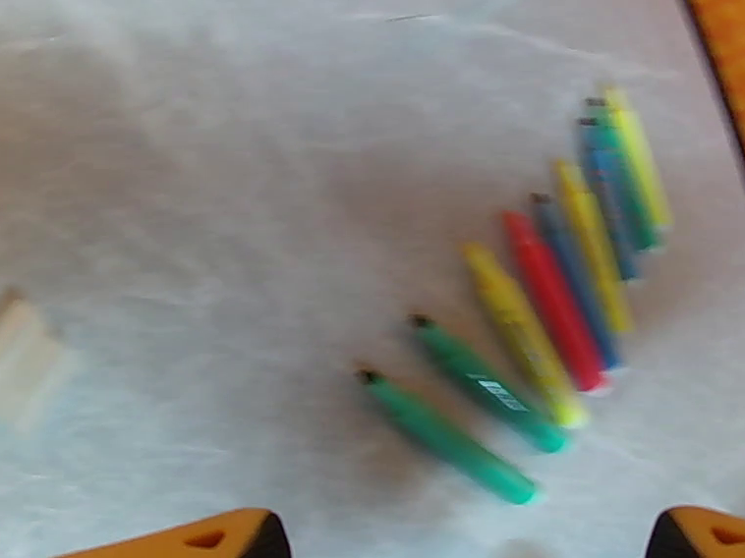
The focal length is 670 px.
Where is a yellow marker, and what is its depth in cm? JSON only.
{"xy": [505, 301], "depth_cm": 34.2}
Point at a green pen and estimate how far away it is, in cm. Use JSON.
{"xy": [413, 417], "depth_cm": 28.1}
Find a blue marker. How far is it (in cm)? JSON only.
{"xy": [548, 217], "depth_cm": 39.5}
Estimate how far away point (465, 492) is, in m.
0.298
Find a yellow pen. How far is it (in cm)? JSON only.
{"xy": [623, 116], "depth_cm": 49.6}
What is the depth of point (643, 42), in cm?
59.9
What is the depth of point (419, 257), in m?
0.322
